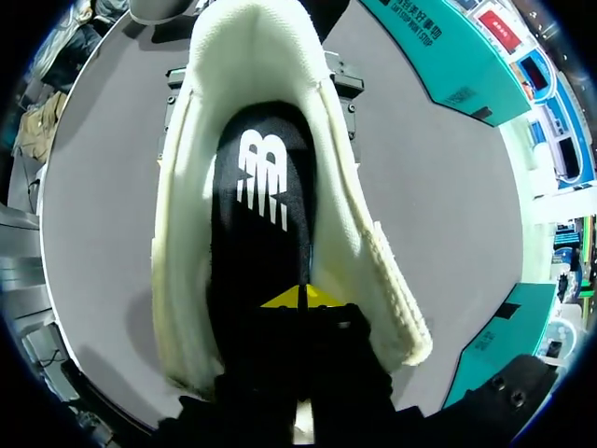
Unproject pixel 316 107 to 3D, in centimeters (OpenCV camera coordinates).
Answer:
(0.5, -4.0, 6.6)

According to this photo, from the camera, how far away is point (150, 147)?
136 millimetres

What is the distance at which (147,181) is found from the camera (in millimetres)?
133

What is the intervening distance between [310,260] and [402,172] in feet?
0.458

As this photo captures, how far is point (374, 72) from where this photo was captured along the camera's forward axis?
0.195m

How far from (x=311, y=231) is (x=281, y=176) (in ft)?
0.112

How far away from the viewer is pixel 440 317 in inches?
6.90

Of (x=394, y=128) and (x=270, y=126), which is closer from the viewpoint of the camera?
(x=270, y=126)

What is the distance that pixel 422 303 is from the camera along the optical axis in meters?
0.171

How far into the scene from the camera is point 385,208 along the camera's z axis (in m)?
0.172

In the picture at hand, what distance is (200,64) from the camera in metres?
0.049

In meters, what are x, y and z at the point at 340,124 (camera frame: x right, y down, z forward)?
(0.013, -0.031, 0.063)

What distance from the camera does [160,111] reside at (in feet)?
0.459

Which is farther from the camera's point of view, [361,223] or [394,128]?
[394,128]

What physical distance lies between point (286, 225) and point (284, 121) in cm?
6.0

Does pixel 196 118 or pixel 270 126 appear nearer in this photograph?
pixel 196 118

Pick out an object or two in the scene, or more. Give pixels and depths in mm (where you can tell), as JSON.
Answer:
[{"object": "black insole", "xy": [261, 205], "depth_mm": 106}, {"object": "cream collar", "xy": [177, 243]}]

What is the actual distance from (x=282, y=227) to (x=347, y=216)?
4.7 centimetres
